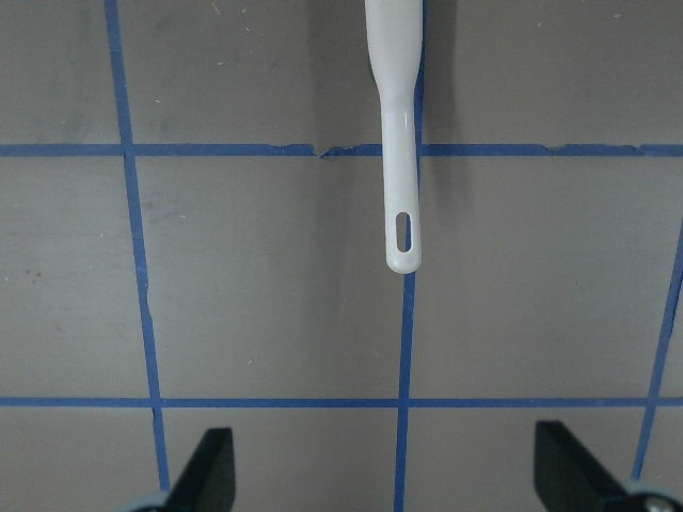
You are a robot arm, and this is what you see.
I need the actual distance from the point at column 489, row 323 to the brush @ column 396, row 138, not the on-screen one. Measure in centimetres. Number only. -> 20.8
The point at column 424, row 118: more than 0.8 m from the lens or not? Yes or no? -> No
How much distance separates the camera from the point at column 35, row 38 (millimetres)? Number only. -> 385
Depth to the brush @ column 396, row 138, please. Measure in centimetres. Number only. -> 33.9
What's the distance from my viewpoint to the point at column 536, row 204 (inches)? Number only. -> 16.6
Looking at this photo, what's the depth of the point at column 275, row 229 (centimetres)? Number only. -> 42.9
